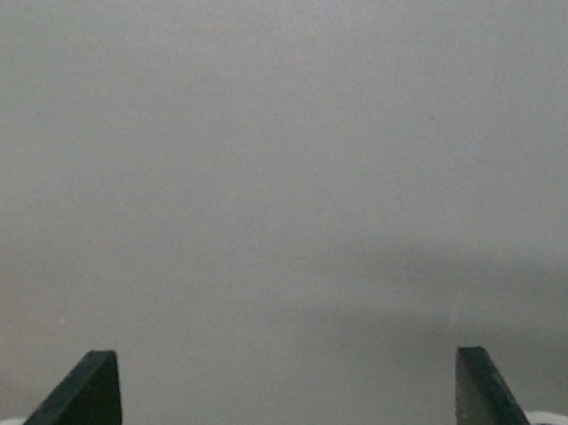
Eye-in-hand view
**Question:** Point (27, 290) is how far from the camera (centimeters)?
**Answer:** I'd say 59.4 centimeters.

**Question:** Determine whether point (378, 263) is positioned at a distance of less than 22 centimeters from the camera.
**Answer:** no

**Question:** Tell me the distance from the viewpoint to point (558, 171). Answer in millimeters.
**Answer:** Approximately 498 millimeters.

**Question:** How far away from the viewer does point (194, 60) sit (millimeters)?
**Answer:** That's 523 millimeters.

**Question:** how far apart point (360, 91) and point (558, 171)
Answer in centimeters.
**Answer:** Roughly 19.1 centimeters.

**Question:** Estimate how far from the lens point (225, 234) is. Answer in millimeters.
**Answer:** Maybe 553 millimeters.

